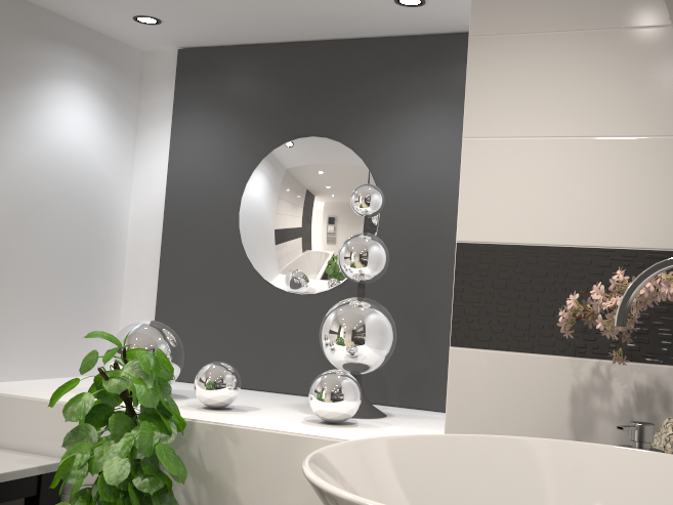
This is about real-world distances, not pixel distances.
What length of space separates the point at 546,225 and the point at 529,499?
4.00 feet

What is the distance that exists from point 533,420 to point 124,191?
2.27 m

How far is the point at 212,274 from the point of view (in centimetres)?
373

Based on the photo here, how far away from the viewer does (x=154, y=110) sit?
3.96m

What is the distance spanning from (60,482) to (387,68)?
1846 millimetres

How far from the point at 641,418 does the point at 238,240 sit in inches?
76.8

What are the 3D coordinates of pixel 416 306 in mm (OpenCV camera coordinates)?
(294, 199, 3323)

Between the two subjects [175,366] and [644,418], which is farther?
[175,366]

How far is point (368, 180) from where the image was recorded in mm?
3107

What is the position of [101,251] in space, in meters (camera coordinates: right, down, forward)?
(-0.97, -0.01, 3.83)

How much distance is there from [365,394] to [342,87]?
1.18 m

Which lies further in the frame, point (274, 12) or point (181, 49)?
point (181, 49)

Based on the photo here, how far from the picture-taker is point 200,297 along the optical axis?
375 cm

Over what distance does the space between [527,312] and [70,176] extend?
208 cm

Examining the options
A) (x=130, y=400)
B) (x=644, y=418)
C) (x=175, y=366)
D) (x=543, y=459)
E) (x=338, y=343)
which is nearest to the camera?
(x=543, y=459)

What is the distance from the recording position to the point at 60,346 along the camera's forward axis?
365 centimetres

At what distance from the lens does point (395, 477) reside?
114 cm

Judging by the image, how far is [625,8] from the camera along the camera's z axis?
225cm

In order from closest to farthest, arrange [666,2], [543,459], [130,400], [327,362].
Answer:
[666,2], [543,459], [130,400], [327,362]

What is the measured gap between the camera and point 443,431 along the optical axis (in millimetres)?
2772

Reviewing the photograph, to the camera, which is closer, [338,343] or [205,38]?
[338,343]

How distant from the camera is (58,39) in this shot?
140 inches

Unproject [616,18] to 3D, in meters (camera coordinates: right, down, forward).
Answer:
(0.71, -0.60, 2.26)
